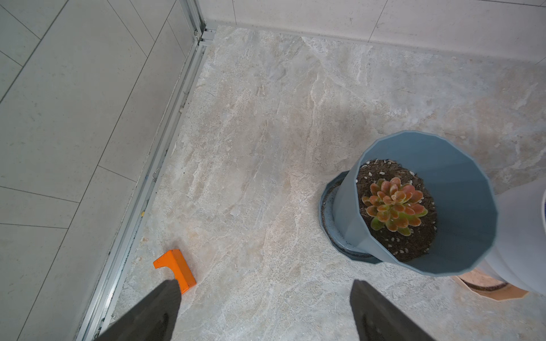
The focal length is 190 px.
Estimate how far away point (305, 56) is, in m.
0.403
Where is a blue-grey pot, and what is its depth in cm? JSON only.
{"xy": [457, 185], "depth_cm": 21.7}
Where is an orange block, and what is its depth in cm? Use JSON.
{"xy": [171, 259], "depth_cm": 27.2}
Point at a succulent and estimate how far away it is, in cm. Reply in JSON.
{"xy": [395, 209], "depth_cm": 21.7}
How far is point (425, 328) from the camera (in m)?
0.266
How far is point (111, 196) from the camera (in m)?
0.335
